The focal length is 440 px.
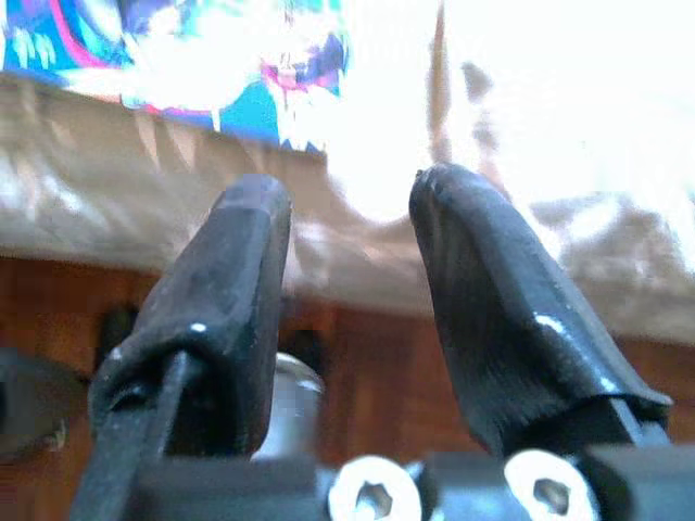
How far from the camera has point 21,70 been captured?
0.245m

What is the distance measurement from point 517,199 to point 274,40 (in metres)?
0.182

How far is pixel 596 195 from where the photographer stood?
0.283 metres

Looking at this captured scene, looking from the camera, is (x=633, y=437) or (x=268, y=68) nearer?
(x=633, y=437)

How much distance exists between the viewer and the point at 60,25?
9.76 inches

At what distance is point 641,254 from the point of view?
0.990ft

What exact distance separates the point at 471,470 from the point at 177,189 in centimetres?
27.3

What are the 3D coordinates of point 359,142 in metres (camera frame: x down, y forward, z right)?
(-0.071, 0.272, 0.008)

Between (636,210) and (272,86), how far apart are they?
24.8 centimetres

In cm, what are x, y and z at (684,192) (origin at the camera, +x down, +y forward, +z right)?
(-4.1, 28.2, 22.1)

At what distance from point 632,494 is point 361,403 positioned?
0.686 meters

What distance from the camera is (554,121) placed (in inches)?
10.89

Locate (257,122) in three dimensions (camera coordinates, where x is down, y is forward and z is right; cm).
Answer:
(-7.9, 25.8, -5.3)

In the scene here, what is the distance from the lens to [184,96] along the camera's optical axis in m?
0.256

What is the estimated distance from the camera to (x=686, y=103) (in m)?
0.280

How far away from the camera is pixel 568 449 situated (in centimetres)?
6.7

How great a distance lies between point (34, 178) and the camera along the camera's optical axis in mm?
288

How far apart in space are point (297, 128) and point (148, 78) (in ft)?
0.300

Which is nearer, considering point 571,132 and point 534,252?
point 534,252

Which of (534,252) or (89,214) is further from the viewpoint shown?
(89,214)

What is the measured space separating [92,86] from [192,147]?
0.063m
